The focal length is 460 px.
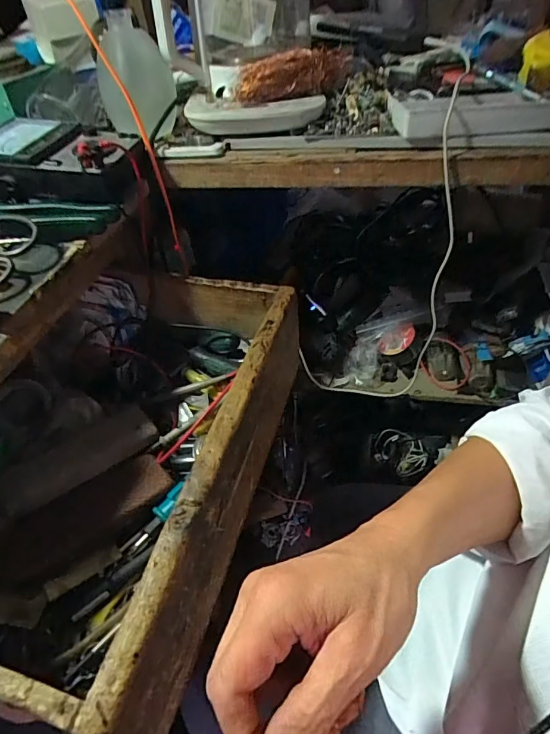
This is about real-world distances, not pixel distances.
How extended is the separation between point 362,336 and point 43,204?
52.4 cm

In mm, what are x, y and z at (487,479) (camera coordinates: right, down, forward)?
(149, 79, 319)

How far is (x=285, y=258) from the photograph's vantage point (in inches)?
35.96

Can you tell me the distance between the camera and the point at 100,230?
431mm

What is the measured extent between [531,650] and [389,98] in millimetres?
548

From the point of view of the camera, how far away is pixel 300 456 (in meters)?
1.007

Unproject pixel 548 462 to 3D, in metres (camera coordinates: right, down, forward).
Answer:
(0.197, 0.069, 0.329)

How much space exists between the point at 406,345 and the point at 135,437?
494mm

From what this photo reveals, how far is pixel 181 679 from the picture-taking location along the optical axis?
0.337m

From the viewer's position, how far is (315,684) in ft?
0.698

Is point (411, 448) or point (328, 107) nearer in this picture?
point (328, 107)

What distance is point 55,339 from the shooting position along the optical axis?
0.532 meters

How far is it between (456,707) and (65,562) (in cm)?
32.6

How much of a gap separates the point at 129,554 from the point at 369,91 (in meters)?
0.571

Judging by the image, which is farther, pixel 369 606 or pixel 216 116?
pixel 216 116

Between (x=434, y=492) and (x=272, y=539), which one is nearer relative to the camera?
(x=434, y=492)

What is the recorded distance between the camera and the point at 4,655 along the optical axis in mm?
346

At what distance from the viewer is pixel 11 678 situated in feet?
0.862

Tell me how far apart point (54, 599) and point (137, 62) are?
1.834 ft

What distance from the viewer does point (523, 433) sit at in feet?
1.128

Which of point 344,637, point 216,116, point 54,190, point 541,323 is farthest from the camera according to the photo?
point 541,323

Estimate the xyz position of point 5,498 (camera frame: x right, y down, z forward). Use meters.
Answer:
(-0.236, 0.115, 0.400)

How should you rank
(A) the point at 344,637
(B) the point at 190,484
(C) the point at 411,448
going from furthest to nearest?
1. (C) the point at 411,448
2. (B) the point at 190,484
3. (A) the point at 344,637
